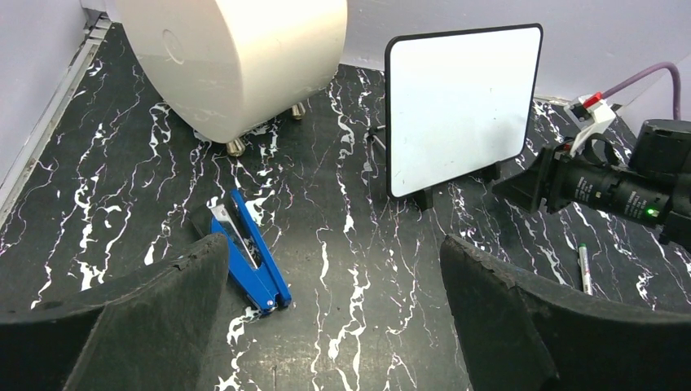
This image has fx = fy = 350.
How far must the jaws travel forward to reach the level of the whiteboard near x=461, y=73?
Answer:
Approximately 345 millimeters.
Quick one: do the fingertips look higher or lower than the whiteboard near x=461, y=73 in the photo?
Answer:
The fingertips are lower in the photo.
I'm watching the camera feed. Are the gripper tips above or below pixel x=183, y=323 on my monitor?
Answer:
The gripper tips appear above pixel x=183, y=323 in the image.
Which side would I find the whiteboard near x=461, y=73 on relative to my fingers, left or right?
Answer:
Looks like right.
